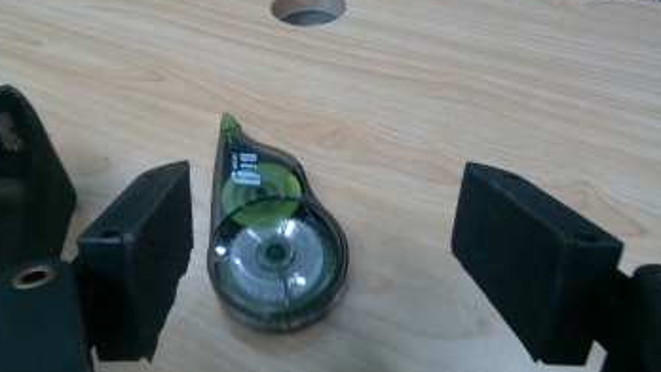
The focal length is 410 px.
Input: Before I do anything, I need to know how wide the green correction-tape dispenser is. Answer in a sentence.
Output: The green correction-tape dispenser is roughly 48 mm across.
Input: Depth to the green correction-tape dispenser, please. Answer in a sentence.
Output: The distance between the lens and the green correction-tape dispenser is 145 mm.
